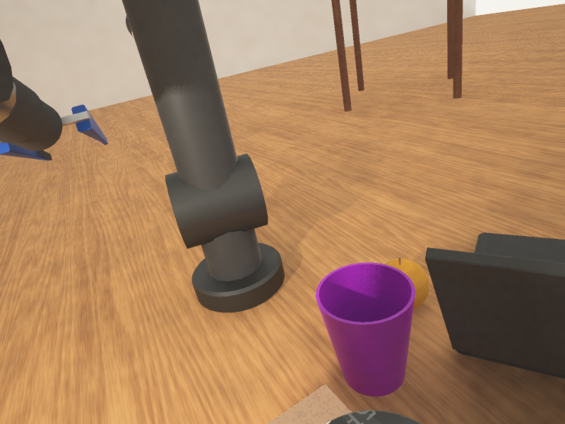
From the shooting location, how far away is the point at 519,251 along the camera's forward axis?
1.667ft

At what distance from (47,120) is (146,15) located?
151 mm

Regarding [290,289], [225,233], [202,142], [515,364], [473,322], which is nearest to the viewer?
[473,322]

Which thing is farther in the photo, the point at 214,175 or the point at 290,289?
the point at 290,289

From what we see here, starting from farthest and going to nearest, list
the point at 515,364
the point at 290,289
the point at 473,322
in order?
the point at 290,289, the point at 515,364, the point at 473,322

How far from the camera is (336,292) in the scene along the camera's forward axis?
1.290 feet

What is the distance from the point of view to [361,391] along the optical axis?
374 millimetres

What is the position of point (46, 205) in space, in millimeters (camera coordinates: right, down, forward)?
(-676, -17, 1108)

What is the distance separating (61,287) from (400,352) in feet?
1.927

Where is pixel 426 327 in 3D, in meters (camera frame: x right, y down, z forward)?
(0.162, 0.130, 0.437)

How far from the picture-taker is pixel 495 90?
1.326m

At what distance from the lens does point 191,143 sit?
0.445 meters

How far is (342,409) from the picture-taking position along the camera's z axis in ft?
1.021

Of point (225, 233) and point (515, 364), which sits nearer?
point (515, 364)

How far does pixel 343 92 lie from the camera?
143.5cm

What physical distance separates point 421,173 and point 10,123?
0.715 metres

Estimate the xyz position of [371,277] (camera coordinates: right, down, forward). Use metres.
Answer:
(0.091, 0.066, 0.393)

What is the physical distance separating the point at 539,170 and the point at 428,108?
61.2cm

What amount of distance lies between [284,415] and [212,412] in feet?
0.359

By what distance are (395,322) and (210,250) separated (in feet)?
0.899

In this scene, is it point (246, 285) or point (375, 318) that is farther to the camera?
point (246, 285)

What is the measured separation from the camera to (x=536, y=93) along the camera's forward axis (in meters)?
1.201

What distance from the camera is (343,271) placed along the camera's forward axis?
39.2 cm
